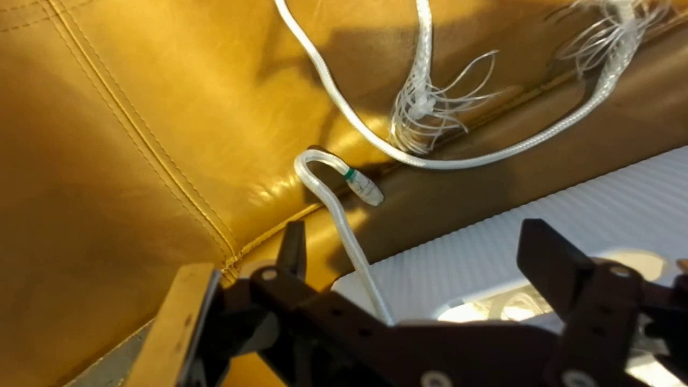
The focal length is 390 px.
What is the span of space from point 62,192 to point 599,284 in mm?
254

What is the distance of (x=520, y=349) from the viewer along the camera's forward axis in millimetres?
83

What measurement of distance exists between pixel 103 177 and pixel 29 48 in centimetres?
9.2

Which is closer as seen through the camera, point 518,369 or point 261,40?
point 518,369

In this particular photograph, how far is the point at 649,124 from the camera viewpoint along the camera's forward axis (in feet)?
0.784

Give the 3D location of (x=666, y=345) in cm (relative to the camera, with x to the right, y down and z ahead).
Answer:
(8.4, 3.9, 10.2)

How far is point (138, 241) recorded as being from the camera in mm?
239

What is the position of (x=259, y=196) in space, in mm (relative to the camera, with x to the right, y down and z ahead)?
(-60, 2, 283)

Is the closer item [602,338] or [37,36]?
[602,338]

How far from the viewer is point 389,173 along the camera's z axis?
10.74 inches

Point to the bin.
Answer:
(473, 260)

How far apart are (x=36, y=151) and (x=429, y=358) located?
0.246m

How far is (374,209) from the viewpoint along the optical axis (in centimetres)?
28.0

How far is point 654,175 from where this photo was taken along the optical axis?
0.749ft

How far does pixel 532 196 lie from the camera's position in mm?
263

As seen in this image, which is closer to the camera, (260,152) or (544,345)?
(544,345)

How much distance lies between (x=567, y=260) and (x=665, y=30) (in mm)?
188

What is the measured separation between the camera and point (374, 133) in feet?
0.862
